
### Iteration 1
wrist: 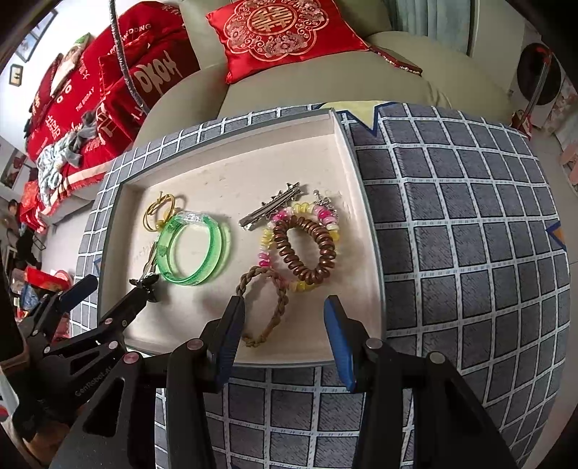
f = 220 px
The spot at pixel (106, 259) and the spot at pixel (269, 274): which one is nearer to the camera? the spot at pixel (269, 274)
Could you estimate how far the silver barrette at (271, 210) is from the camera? 18.9 cm
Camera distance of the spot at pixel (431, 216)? 15.8 cm
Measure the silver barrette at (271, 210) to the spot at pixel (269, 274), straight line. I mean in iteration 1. 5.5 cm
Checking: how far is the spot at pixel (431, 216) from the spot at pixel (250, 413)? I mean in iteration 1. 22.9 cm

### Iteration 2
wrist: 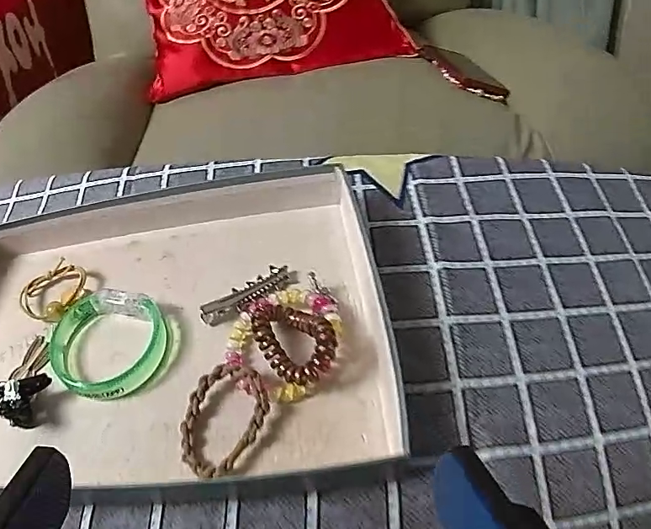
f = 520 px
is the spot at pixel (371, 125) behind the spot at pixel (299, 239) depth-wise yes
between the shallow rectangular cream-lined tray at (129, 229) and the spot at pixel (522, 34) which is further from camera the spot at pixel (522, 34)
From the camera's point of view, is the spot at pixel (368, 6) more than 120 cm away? no
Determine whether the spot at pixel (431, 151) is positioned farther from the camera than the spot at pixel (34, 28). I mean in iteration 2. no
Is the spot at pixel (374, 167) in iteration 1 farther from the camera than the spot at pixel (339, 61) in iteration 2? no
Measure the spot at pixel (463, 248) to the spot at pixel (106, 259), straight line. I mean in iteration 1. 38.0 cm
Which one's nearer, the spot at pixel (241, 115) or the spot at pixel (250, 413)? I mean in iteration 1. the spot at pixel (250, 413)
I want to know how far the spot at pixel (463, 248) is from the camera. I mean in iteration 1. 14.3 cm
